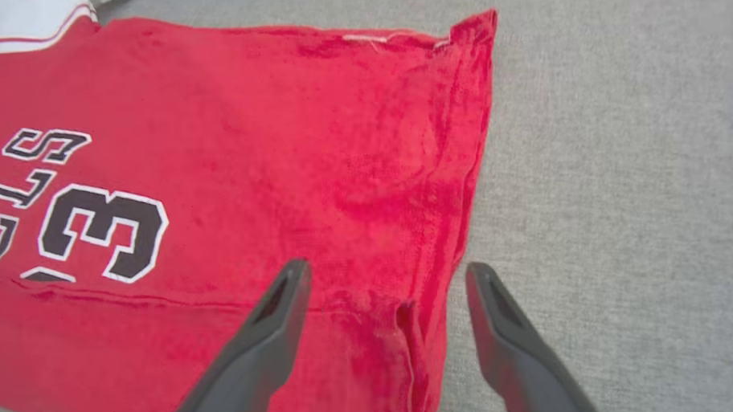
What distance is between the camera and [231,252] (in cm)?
18.9

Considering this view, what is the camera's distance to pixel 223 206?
202mm

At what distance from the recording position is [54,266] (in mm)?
205

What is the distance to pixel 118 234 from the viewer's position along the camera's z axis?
0.674 ft

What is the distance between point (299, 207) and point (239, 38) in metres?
0.137

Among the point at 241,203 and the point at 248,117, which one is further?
the point at 248,117

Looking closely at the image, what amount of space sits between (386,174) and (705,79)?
0.172 meters

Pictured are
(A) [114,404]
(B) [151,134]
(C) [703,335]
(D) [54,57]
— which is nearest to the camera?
(C) [703,335]

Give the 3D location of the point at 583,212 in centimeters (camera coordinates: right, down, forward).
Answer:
(9.6, 0.3, 17.4)

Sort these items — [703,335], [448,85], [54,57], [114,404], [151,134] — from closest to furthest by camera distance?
1. [703,335]
2. [114,404]
3. [448,85]
4. [151,134]
5. [54,57]

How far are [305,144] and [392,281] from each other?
3.54 inches

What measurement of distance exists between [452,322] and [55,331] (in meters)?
0.191

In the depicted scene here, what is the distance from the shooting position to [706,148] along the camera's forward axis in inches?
7.10

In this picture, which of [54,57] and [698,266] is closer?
[698,266]

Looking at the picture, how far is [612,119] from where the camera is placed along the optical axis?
195 mm

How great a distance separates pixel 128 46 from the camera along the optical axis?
282 mm

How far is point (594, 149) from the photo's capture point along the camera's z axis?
0.188 metres

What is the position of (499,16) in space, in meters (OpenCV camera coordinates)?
(0.080, -0.115, 0.245)

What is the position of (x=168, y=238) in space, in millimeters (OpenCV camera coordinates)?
(-100, 17, 199)

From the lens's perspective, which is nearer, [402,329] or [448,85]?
[402,329]

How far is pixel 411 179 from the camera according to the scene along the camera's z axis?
0.190m

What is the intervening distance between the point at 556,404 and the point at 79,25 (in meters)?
0.384
